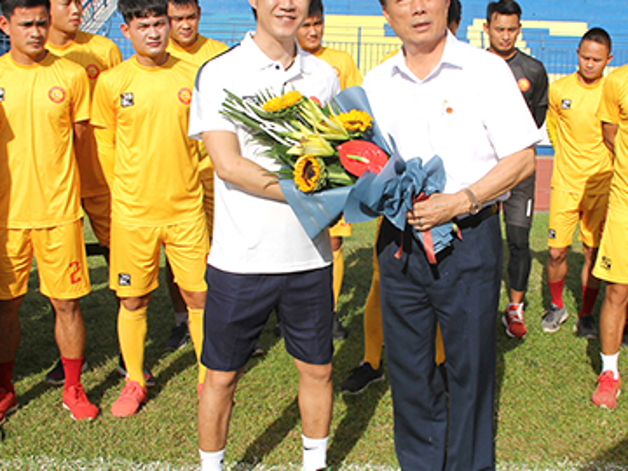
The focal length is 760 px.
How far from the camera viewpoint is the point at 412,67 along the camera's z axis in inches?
133

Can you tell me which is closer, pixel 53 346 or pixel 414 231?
pixel 414 231

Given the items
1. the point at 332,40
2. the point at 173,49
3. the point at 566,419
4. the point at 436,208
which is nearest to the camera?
the point at 436,208

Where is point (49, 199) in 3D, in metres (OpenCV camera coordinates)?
(-1.56, -0.21, 4.67)

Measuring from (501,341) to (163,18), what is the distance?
349 centimetres

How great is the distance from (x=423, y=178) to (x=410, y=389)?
1097 mm

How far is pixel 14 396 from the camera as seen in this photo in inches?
195

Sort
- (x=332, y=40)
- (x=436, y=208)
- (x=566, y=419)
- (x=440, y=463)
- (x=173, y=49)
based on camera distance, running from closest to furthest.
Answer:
(x=436, y=208) < (x=440, y=463) < (x=566, y=419) < (x=173, y=49) < (x=332, y=40)

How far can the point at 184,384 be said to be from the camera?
5.28 metres

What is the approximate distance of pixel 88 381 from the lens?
540cm

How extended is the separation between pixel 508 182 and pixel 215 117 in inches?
51.2

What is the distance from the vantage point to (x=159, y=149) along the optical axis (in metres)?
4.76

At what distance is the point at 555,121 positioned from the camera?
22.7ft

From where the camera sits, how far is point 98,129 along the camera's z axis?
505 centimetres

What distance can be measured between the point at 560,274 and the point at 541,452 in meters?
2.60

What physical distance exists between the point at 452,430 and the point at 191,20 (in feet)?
11.4

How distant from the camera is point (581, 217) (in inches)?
256

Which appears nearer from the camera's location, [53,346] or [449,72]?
[449,72]

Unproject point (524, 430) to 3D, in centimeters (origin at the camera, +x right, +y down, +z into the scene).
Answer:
(124, 115, 444)

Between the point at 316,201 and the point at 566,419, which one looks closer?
the point at 316,201

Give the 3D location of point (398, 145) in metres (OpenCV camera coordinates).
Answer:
(0.38, -0.40, 3.41)

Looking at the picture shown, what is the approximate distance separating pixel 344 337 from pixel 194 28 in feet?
8.62

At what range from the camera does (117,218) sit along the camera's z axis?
488 centimetres
